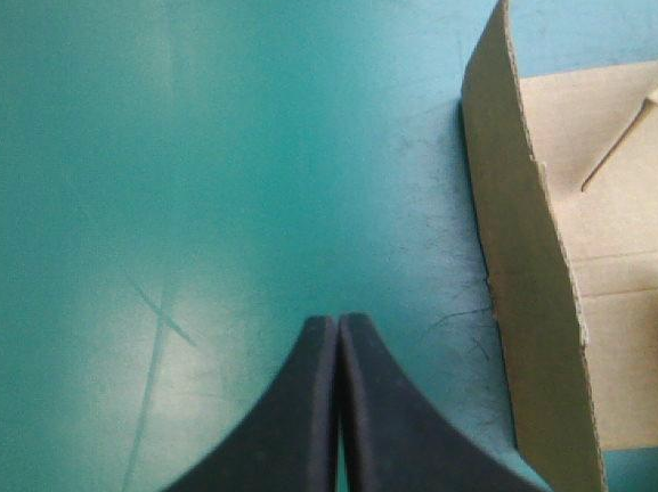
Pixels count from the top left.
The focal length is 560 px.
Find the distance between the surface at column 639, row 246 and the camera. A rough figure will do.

26 cm

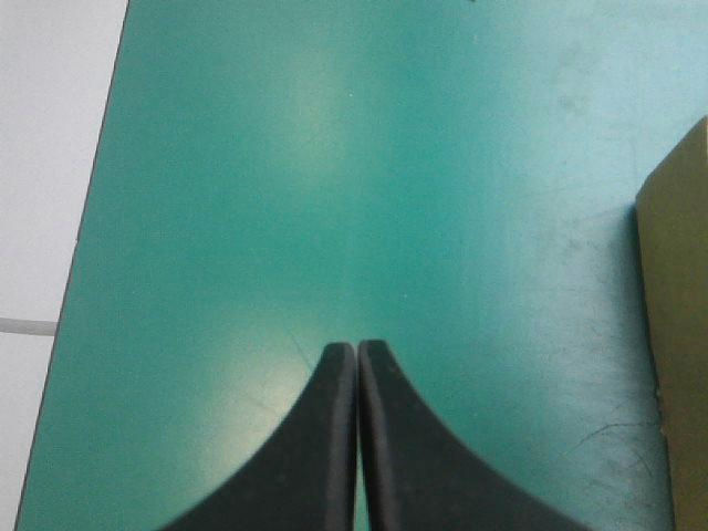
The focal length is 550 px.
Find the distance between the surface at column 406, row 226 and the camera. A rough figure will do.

31 cm

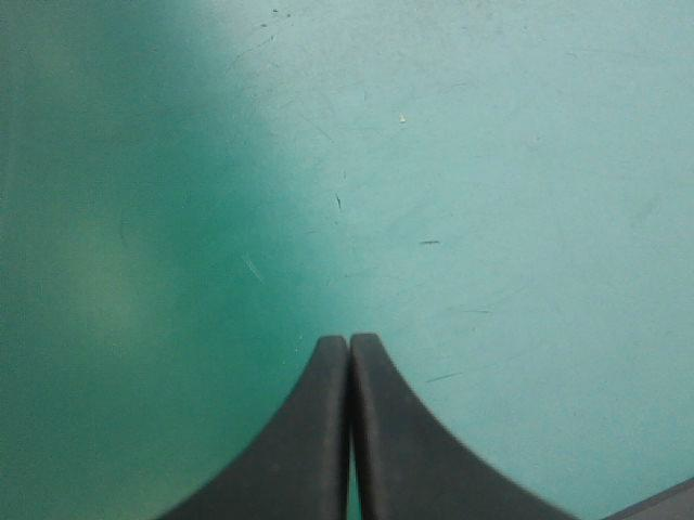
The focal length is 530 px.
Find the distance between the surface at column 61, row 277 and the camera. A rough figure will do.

26 cm

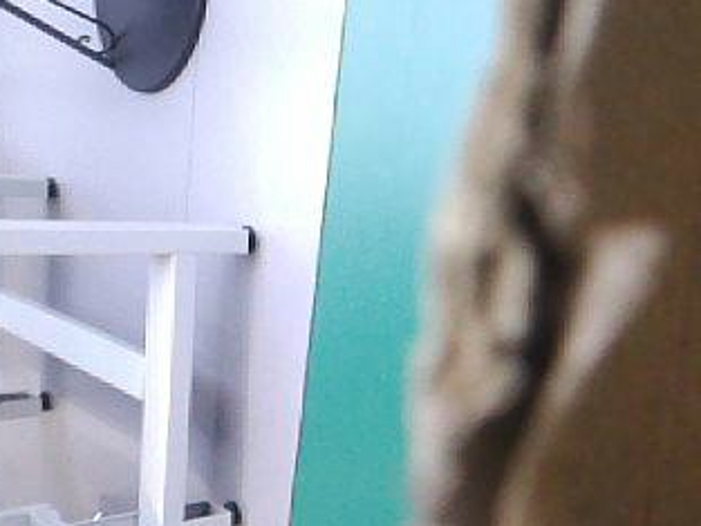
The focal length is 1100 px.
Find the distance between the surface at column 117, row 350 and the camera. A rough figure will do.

317 cm

